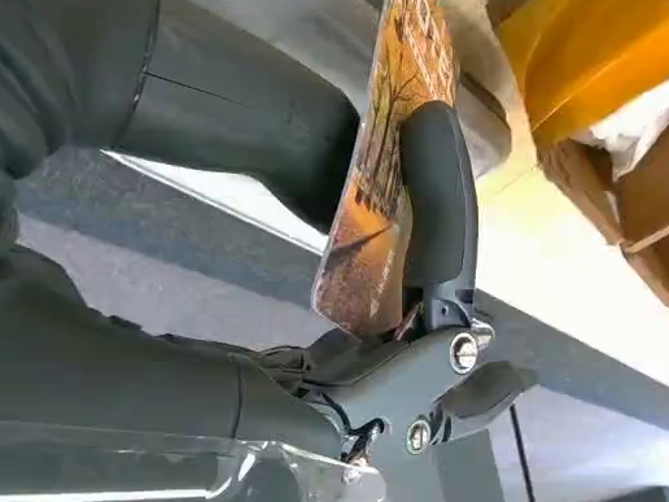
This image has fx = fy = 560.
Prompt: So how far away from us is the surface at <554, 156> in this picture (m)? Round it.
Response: 0.13

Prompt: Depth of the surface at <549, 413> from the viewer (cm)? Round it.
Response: 275

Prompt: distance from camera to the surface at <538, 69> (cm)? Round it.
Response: 14

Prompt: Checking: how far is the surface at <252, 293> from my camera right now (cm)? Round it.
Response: 169

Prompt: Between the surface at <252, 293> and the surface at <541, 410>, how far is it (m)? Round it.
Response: 1.74

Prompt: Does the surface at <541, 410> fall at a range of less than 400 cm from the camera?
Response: yes

